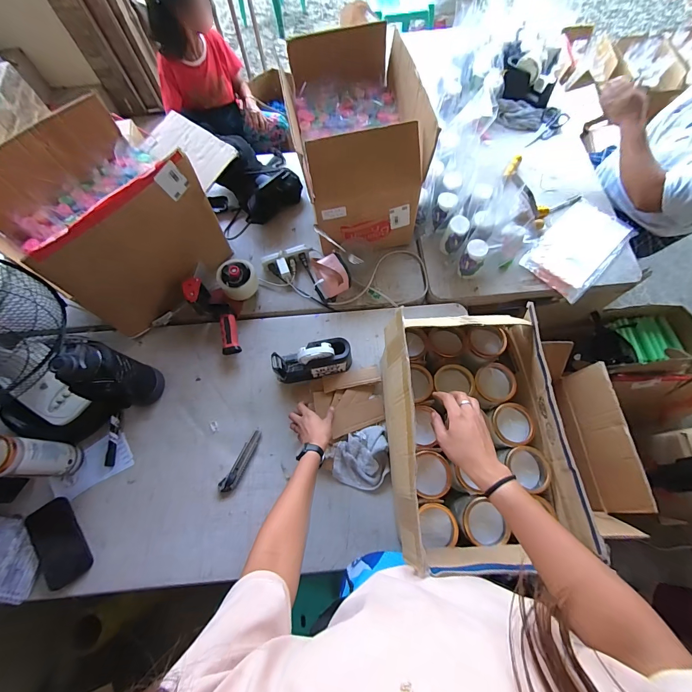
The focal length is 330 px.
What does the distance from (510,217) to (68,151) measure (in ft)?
3.840

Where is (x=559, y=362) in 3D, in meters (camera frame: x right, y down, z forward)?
(0.615, 0.047, 0.946)

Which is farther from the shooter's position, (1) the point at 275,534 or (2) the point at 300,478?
(2) the point at 300,478

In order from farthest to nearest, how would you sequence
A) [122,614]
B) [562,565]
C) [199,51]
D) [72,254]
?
[199,51], [122,614], [72,254], [562,565]

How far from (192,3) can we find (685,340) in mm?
2792

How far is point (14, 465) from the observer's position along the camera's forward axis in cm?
62.4

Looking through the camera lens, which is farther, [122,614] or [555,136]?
[555,136]

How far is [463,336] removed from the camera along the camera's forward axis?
0.695 meters

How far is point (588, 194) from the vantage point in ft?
3.421

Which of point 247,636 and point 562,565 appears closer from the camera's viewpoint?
point 247,636

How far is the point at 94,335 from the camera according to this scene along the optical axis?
87.3 cm

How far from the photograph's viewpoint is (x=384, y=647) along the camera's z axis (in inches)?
9.56

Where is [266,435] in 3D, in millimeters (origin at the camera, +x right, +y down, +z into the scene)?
(-192, 215, 794)

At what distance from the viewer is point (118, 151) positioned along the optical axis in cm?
81.3

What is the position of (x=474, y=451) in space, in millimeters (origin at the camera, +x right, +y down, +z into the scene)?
(188, 154, 481)

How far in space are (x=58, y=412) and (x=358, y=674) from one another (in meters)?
0.895

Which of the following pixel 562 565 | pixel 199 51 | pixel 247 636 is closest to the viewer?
pixel 247 636

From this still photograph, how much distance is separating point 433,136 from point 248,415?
2.465 feet

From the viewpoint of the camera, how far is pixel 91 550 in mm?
728

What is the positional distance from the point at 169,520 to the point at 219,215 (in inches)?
34.14

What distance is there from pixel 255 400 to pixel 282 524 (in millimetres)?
382

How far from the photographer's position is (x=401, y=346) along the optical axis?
574 mm

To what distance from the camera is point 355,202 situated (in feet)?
2.685
